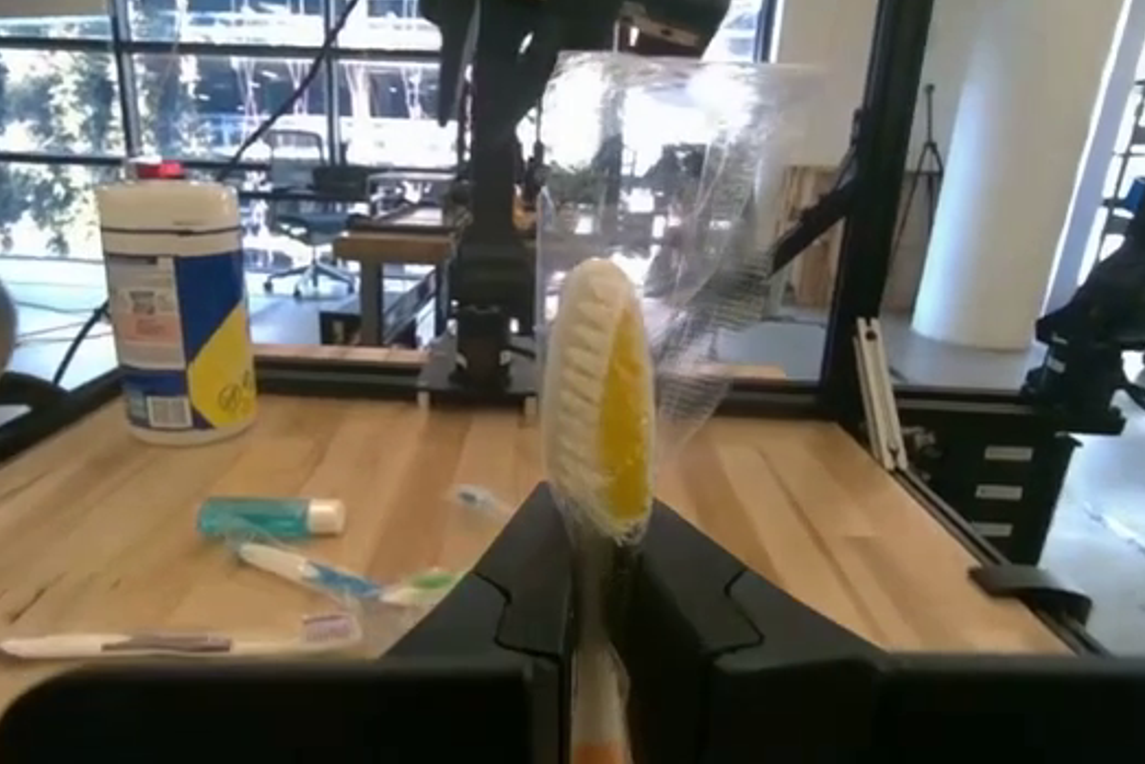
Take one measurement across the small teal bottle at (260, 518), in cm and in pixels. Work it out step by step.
Physical span ≈ 9.3 cm
Opposite edges: (198, 518), (344, 518)
Apparent span = 344 − 198 = 146 px
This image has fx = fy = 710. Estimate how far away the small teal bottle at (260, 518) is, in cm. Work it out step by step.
Distance from the camera = focal length × physical span / apparent span = 710 × 9.3 / 146 = 45.2 cm
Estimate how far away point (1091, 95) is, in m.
3.599
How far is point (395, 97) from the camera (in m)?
4.261
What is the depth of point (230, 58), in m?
4.315
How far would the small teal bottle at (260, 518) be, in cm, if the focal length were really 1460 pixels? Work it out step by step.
Distance from the camera = focal length × physical span / apparent span = 1460 × 9.3 / 146 = 93.0 cm
